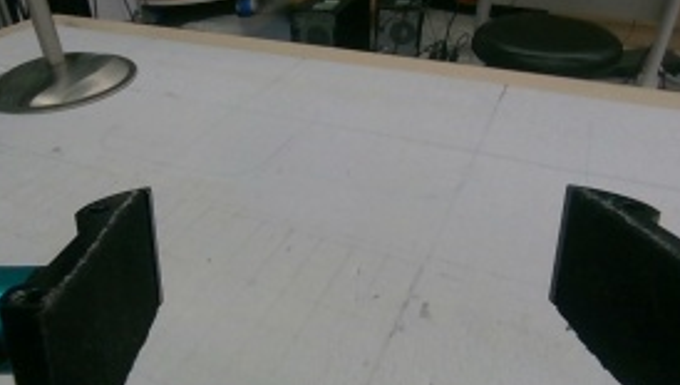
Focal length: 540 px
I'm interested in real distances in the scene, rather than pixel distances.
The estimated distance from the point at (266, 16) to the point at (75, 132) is 298.0 cm.
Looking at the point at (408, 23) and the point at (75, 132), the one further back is the point at (408, 23).
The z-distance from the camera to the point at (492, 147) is 39.8 cm.
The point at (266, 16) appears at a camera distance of 322.0 cm.
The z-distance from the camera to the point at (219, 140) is 41.1 cm.
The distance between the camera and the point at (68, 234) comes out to 31.3 cm.
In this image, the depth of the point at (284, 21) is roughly 311.7 cm.
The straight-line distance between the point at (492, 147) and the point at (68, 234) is 29.2 cm.
